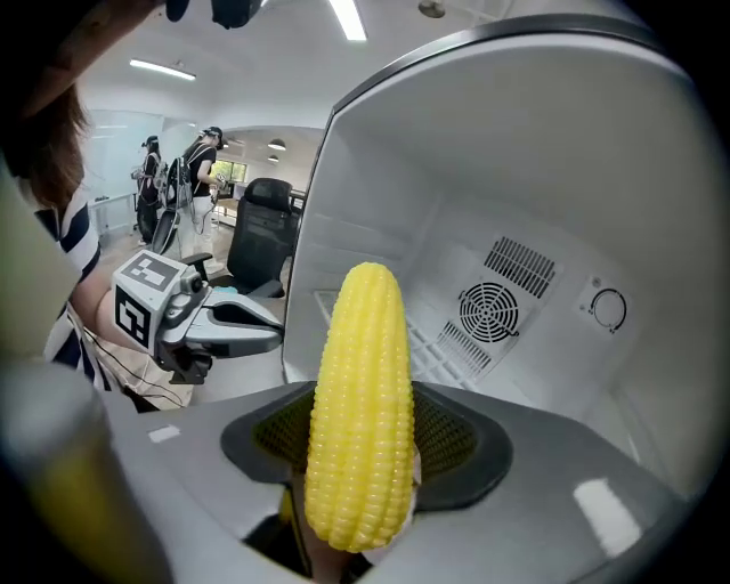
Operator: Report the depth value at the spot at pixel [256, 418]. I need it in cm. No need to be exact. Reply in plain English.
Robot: Around 5 cm.
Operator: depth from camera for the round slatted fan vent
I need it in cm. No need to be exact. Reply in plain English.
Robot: Approximately 22 cm.
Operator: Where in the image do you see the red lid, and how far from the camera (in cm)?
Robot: I can't spot any red lid.
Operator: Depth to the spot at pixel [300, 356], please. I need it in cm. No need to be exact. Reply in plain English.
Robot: Maybe 34 cm.
